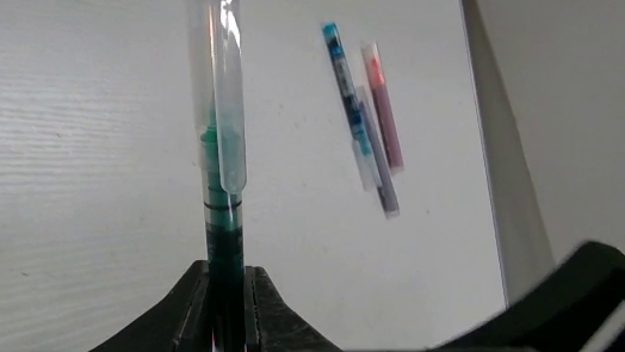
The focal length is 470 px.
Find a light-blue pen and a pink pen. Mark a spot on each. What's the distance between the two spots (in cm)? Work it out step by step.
Light-blue pen: at (345, 97), depth ≈ 39.0 cm
Pink pen: at (383, 109), depth ≈ 42.5 cm
Difference in the image plane ≈ 4.2 cm
Depth difference = 42.5 - 39.0 = 3.5 cm
Distance = √(difference in the image plane² + depth difference²) = √(4.2² + 3.5²) = 5.5 cm
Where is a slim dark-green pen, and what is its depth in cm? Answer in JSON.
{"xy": [224, 198], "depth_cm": 12.4}
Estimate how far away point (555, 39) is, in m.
0.597
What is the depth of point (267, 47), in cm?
33.4
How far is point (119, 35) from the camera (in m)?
0.254
